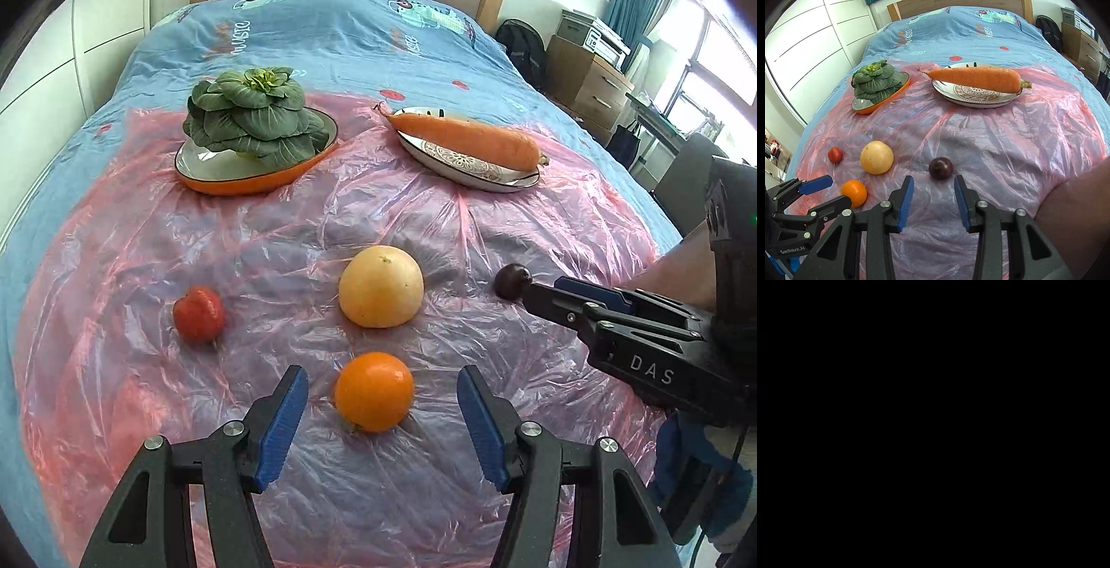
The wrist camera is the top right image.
The physical width of the dark plum at x=940, y=168 comes out to 3 cm.
From the viewpoint of this photo, the orange at x=854, y=193 is 15 cm away.
The distance of the dark plum at x=940, y=168 from the orange at x=854, y=193 is about 12 cm.
